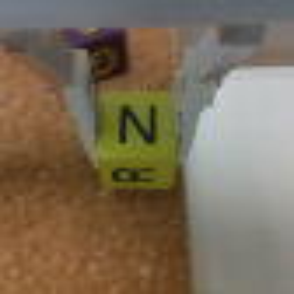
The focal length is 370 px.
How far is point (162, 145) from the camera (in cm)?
17.4
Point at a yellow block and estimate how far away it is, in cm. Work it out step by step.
Pixel: (138, 145)
Endpoints: (99, 140), (173, 140)
Size in pixels = 173 - 99 = 74 px
Actual size ≈ 3.5 cm
Distance = focal length × actual size / size in pixels = 370 × 3.5 / 74 = 17.5 cm
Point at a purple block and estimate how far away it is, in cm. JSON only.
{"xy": [106, 47], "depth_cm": 22.4}
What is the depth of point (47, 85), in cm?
24.5
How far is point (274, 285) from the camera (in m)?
0.178
